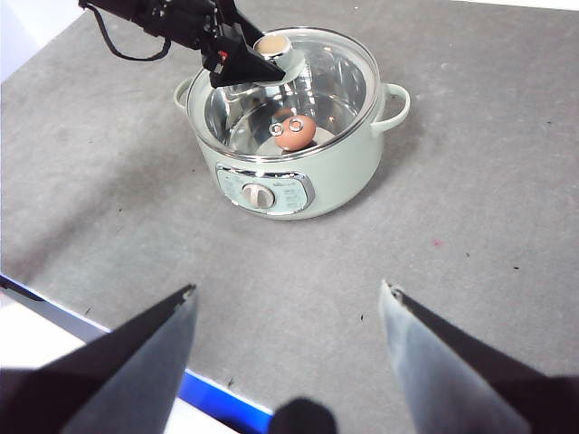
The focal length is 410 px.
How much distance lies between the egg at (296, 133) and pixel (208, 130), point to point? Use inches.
4.5 inches
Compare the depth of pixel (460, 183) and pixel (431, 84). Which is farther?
pixel (431, 84)
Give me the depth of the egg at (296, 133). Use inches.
21.1 inches
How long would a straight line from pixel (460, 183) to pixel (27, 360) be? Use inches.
23.1 inches
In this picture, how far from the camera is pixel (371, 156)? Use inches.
19.9 inches
